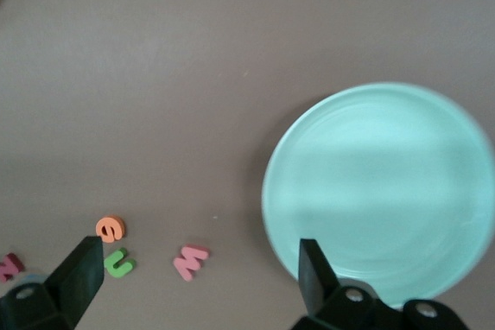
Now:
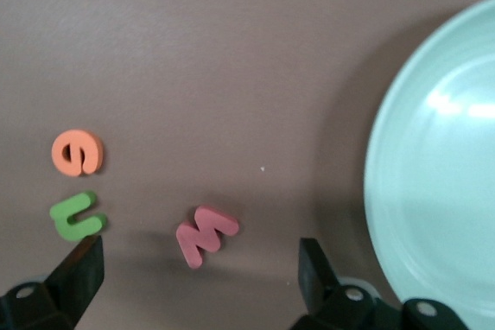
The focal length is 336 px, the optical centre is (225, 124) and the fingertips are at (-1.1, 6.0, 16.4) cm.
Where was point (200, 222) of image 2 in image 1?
[185, 254]
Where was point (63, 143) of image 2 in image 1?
[101, 226]
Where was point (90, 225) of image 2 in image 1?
[126, 266]
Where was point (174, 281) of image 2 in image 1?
[177, 291]
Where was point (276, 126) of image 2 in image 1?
[218, 190]
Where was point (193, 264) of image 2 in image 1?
[187, 279]
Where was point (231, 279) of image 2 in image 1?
[211, 284]
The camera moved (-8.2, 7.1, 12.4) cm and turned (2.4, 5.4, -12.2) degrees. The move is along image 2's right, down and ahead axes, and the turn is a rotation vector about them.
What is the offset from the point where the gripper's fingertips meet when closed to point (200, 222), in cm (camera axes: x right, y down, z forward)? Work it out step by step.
Match in image 1: (185, 254)
Lens distortion: small
Without the rotation = (185, 254) rotated by (-2.4, -5.4, 12.2) degrees = (122, 258)
Parallax in x = 122 - 200 = -78 px
Pixels from centre = 122 - 225 = -103 px
Depth = (focal length * move right - pixels from centre * move ahead) / parallax = (336 * (-8.2) - (-103) * 12.4) / (-78) = (-2755.2 - (-1277.2)) / (-78) = -1478 / (-78) = 18.9 cm
Right of the camera = (x - centre x) * depth / focal length = (200 - 225) * 18.9 / 336 = -1.4 cm
Down from the camera = (y - centre y) * depth / focal length = (222 - 124) * 18.9 / 336 = 5.5 cm
From the fingertips = (right, down, depth) - fingertips = (-1.4, 5.5, 18.9) - (-1.1, 6.0, 16.4) = (-0.3, -0.5, 2.5) cm
Between the fingers? no
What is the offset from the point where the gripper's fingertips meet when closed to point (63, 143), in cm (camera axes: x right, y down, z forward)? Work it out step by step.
Match in image 1: (101, 226)
Lens distortion: small
Without the rotation = (101, 226) rotated by (-2.4, -5.4, 12.2) degrees = (40, 213)
Parallax in y = 213 - 143 = 70 px
Pixels from centre = 213 - 124 = 89 px
Depth = (focal length * move down - pixels from centre * move ahead) / parallax = (336 * 7.1 - 89 * 12.4) / 70 = (2385.6 - 1103.6) / 70 = 1282 / 70 = 18.3 cm
Right of the camera = (x - centre x) * depth / focal length = (63 - 225) * 18.3 / 336 = -8.8 cm
Down from the camera = (y - centre y) * depth / focal length = (143 - 124) * 18.3 / 336 = 1.0 cm
From the fingertips = (right, down, depth) - fingertips = (-8.8, 1.0, 18.3) - (-1.1, 6.0, 16.4) = (-7.7, -5.0, 1.9) cm
Between the fingers? no
